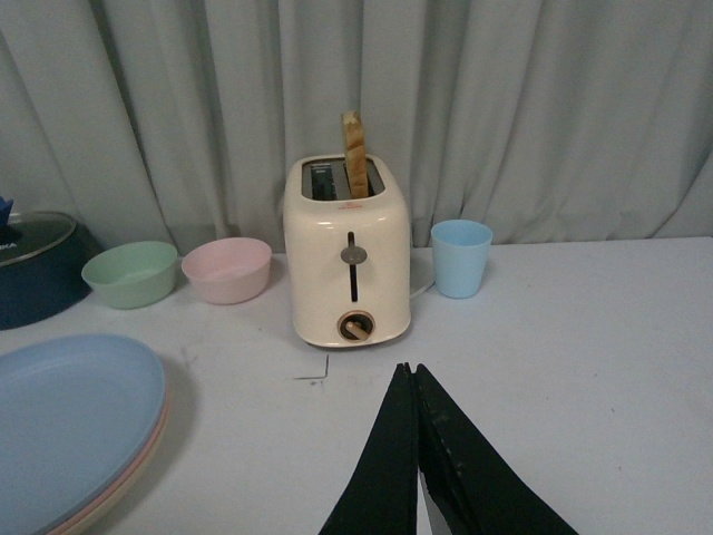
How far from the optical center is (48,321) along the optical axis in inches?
22.01

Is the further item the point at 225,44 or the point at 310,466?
the point at 225,44

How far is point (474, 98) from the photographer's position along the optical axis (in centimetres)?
54.8

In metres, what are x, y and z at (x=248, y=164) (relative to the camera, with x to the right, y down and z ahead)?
(-0.143, -0.144, 0.588)

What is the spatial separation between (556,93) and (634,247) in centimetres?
28.6

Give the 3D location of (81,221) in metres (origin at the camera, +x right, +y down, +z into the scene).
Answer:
(-0.391, -0.074, 0.626)

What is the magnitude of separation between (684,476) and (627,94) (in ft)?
1.487

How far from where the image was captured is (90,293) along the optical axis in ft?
2.007

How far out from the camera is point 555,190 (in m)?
0.642

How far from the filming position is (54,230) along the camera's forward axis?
571mm

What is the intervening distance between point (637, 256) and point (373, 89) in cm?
46.2

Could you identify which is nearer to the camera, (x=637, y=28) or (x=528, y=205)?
(x=637, y=28)

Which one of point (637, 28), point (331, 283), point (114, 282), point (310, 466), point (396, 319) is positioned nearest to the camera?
point (310, 466)

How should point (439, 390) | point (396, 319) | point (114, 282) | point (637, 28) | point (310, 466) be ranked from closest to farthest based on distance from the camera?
point (439, 390), point (310, 466), point (396, 319), point (637, 28), point (114, 282)

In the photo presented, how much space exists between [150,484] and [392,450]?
0.363 meters

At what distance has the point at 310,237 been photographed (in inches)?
16.47

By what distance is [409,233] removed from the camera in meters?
0.452

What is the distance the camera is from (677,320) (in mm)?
526

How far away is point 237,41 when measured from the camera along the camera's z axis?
0.501 m

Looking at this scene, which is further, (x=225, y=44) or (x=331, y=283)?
(x=225, y=44)

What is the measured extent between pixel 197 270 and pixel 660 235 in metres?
0.711

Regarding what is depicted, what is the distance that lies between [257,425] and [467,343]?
0.241 meters

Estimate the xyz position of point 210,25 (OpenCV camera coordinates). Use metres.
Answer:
(-0.163, -0.274, 0.487)
